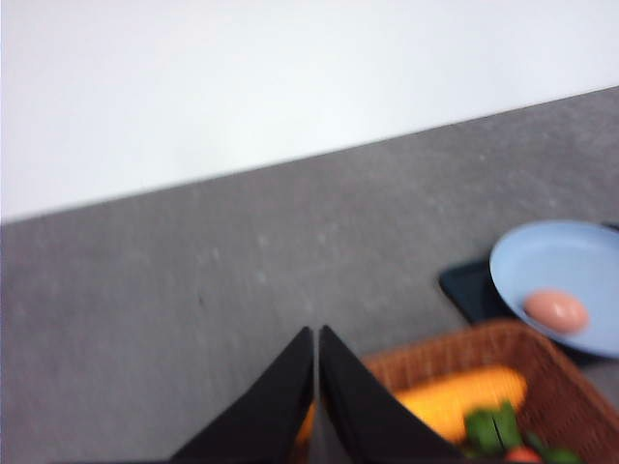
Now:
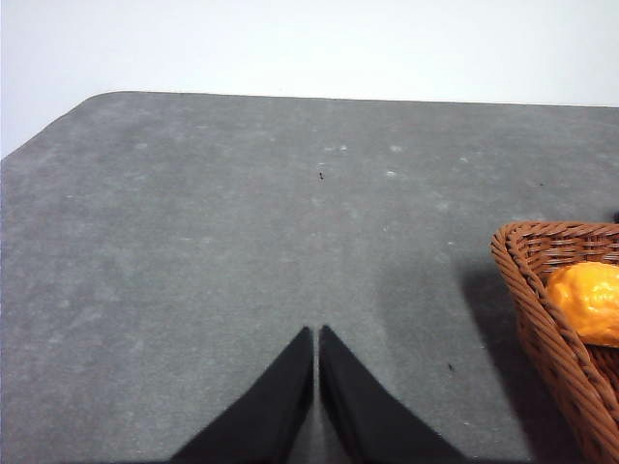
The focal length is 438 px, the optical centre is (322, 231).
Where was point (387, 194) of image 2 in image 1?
[261, 307]
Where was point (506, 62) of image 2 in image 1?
[342, 115]
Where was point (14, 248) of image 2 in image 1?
out of view
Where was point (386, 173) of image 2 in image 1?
[257, 278]
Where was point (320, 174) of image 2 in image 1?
[199, 298]
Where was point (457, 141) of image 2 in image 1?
[314, 214]
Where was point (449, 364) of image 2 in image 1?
out of view
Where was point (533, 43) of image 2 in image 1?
[360, 95]
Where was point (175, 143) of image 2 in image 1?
[52, 296]
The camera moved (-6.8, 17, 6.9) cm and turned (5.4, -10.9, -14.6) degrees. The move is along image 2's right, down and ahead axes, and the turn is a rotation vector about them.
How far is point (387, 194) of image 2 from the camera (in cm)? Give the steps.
Match in image 1: (261, 307)
Lens distortion: small
With the camera's turn undone = (261, 307) rotated by (-5.4, 10.9, 14.6) degrees = (321, 341)
Disparity in y = 341 - 194 = 147 px
Pixels from centre = 341 - 231 = 110 px
Depth = (focal length * move down - pixels from centre * move ahead) / disparity = (438 * 17 - 110 * 6.9) / 147 = (7446 - 759) / 147 = 6687 / 147 = 45.5 cm
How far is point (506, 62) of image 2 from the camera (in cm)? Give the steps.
Match in image 1: (342, 115)
Lens distortion: small
With the camera's turn undone = (342, 115) rotated by (-5.4, 10.9, 14.6) degrees = (449, 174)
Disparity in y = 174 - 62 = 112 px
Pixels from centre = 174 - 231 = -57 px
Depth = (focal length * move down - pixels from centre * move ahead) / disparity = (438 * 17 - (-57) * 6.9) / 112 = (7446 - (-393.3)) / 112 = 7839.3 / 112 = 70.0 cm
